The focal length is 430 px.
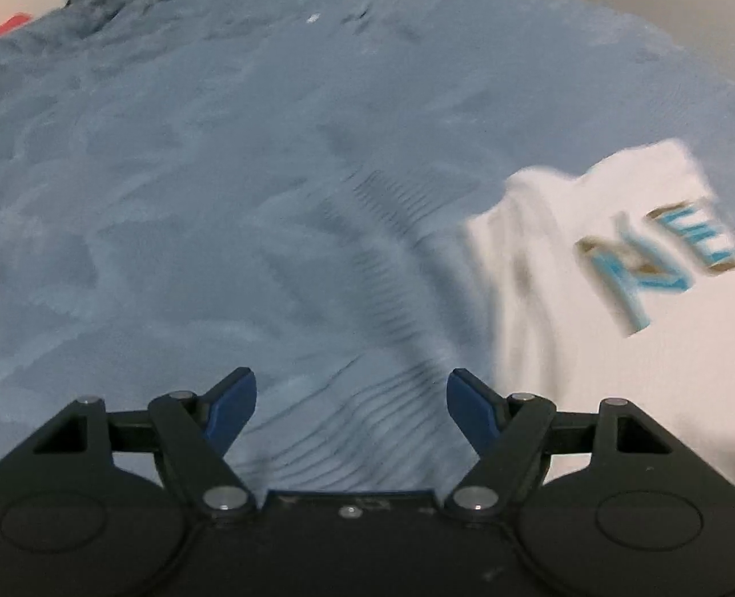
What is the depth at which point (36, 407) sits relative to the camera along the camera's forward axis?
0.643 ft

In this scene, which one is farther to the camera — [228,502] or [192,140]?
[192,140]

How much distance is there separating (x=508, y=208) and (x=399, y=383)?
6.46 inches

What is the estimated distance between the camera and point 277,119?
40.0 centimetres

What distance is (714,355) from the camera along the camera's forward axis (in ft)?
0.702

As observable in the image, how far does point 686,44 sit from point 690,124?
1747mm

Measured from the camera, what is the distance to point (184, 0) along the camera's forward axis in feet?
2.541

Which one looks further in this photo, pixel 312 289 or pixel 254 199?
pixel 254 199

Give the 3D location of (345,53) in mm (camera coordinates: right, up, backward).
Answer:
(-29, 336, -524)

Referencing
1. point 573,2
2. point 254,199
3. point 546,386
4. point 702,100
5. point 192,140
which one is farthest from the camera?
point 573,2

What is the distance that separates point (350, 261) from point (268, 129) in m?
0.199

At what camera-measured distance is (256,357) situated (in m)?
0.228

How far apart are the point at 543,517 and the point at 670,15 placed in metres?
2.484

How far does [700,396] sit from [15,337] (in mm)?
448

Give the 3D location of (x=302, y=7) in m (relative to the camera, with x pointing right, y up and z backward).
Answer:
(-0.125, 0.576, -0.707)

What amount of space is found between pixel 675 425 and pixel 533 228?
0.169m

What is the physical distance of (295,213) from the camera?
305mm

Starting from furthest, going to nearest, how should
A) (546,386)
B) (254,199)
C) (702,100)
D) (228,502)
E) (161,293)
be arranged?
(702,100) > (254,199) > (161,293) > (546,386) > (228,502)

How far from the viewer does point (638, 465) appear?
65mm

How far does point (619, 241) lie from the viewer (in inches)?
11.01

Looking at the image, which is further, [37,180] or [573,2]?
[573,2]

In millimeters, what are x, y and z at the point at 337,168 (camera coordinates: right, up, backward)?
(-24, 106, -342)

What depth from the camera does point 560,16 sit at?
2.442 feet
